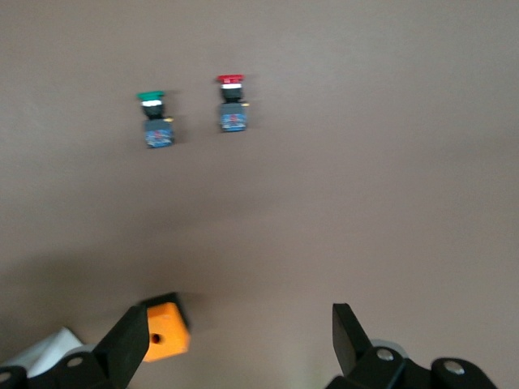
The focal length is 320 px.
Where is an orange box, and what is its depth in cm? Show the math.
Position in the image: (167, 328)
Endpoints: (167, 301), (167, 357)
Size in the image = 357 − 301 = 56 px
Physical size ≈ 9.2 cm
Distance = focal length × physical size ÷ size in the image = 320 × 9.2 ÷ 56 = 52.6 cm
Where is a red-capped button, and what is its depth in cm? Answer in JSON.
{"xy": [233, 101], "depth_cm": 44.5}
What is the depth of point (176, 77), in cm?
45.1
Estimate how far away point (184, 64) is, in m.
0.446
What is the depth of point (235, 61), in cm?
44.8
